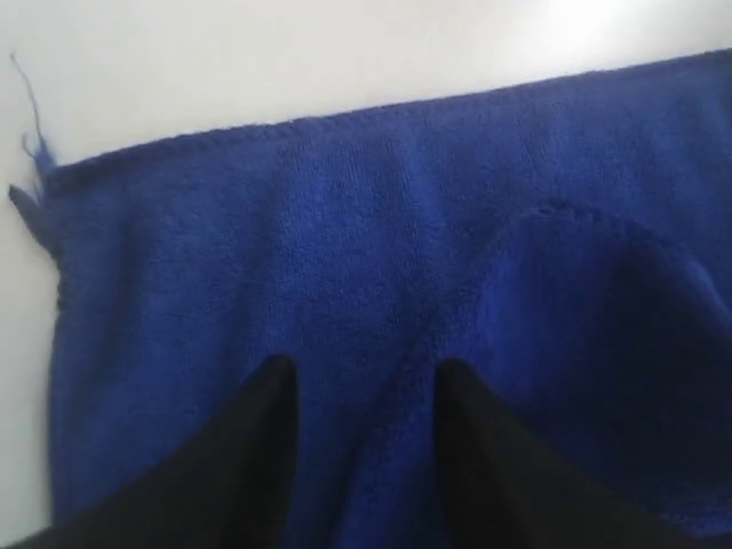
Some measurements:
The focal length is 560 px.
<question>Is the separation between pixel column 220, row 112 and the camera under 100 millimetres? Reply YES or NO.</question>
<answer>NO</answer>
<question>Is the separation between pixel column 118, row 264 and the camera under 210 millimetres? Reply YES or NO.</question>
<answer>YES</answer>
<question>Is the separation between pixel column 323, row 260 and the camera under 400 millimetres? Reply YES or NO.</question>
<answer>YES</answer>
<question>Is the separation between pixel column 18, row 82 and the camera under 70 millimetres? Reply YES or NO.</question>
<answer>NO</answer>
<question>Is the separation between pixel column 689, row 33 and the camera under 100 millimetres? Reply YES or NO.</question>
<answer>NO</answer>
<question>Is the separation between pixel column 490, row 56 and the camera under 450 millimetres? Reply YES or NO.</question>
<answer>YES</answer>
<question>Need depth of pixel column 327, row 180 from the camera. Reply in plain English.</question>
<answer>Roughly 167 millimetres from the viewpoint.</answer>
